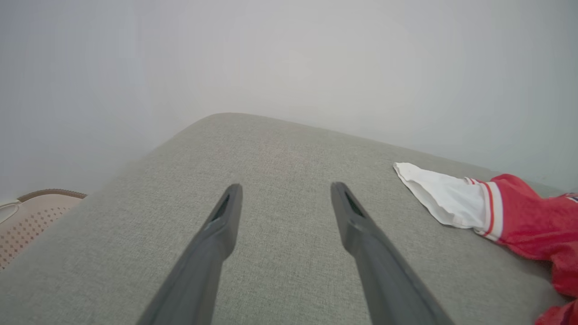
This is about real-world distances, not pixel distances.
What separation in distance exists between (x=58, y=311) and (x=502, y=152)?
2.917 ft

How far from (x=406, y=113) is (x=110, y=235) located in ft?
2.104

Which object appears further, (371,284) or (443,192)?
(443,192)

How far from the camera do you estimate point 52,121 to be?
49.6 cm

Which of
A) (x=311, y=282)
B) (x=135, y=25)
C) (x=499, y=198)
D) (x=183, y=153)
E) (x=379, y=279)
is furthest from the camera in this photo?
(x=135, y=25)

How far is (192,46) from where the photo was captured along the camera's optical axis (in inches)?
23.48

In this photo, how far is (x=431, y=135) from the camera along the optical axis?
599 mm

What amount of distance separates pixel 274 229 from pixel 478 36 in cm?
60.2

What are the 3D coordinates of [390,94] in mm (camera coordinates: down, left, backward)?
(-162, -262, -565)

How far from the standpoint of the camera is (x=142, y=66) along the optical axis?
65.3cm

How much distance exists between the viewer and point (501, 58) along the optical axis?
0.480m

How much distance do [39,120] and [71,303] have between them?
1.736ft

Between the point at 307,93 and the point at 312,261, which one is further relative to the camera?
the point at 307,93

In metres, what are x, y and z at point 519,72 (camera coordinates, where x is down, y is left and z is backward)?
(-0.198, -0.540, -0.487)

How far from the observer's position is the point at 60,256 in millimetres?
196

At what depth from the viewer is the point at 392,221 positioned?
262mm

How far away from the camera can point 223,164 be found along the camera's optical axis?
327mm

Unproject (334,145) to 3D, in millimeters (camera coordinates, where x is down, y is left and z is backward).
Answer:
(-22, -87, -412)

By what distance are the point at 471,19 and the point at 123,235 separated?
28.22 inches

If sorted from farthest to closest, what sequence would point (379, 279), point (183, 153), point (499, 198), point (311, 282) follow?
1. point (183, 153)
2. point (499, 198)
3. point (311, 282)
4. point (379, 279)

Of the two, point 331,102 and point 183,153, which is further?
point 331,102

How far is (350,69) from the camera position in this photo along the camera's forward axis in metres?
0.553

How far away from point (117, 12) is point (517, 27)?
0.957 meters
